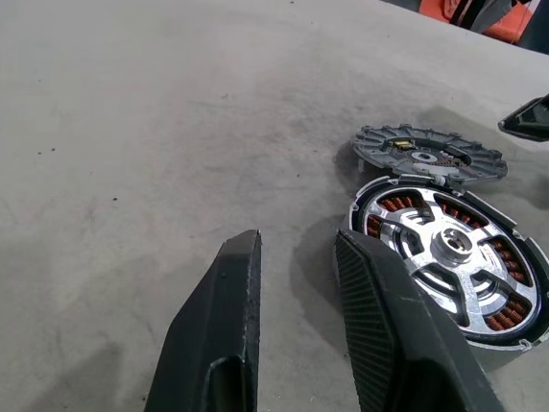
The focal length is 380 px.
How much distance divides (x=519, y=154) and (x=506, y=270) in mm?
152

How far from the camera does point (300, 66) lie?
0.306 meters

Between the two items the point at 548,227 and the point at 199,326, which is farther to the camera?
the point at 548,227

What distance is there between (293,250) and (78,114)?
13.9 cm

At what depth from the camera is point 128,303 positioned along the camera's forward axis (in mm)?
131

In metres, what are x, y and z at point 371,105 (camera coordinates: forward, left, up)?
(0.283, -0.072, 0.075)

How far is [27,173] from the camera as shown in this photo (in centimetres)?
16.6

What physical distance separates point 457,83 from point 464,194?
0.698ft

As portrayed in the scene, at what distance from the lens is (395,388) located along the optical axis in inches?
2.40

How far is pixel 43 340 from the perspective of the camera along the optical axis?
116mm

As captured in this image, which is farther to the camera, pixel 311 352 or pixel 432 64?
pixel 432 64

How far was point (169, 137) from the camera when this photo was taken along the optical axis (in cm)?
20.4

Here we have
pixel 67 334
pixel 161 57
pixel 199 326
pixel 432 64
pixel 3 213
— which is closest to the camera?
pixel 199 326

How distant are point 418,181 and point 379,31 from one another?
293 mm

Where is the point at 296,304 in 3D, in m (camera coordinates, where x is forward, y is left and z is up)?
(0.144, -0.008, -0.038)

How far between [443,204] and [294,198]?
70mm

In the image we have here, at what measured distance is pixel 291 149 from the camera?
0.722 ft

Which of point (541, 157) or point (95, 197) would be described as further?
point (541, 157)

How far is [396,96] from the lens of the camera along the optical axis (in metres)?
0.302

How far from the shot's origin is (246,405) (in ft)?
0.204

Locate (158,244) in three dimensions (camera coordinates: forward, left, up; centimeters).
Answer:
(15.3, 4.7, -1.6)

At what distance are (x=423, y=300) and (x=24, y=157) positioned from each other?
0.597 ft

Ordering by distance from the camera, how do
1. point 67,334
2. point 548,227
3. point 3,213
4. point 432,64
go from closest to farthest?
point 67,334, point 3,213, point 548,227, point 432,64
